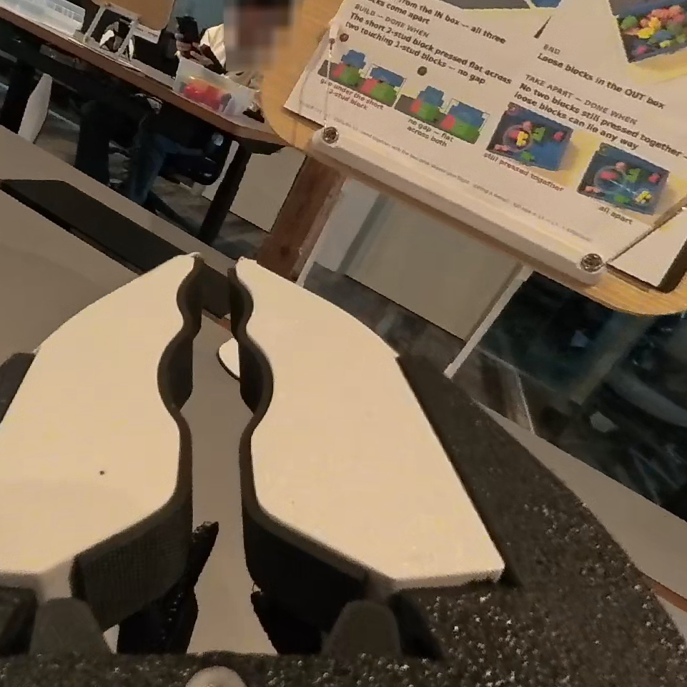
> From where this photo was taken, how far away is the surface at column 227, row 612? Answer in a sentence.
The z-distance from the camera to the surface at column 227, row 612 is 22.5 centimeters.
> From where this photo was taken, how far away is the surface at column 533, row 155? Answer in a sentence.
The z-distance from the camera to the surface at column 533, row 155 is 42.5 centimeters.
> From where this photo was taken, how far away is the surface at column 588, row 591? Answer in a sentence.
The z-distance from the camera to the surface at column 588, row 591 is 7.0 centimeters.
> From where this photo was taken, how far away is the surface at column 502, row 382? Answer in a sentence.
The z-distance from the camera to the surface at column 502, row 382 is 354.3 centimeters.
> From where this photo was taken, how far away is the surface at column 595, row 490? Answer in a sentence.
The z-distance from the camera to the surface at column 595, row 490 is 56.2 centimeters.
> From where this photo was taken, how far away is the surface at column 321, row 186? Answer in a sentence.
The z-distance from the camera to the surface at column 321, row 186 is 251.9 centimeters.
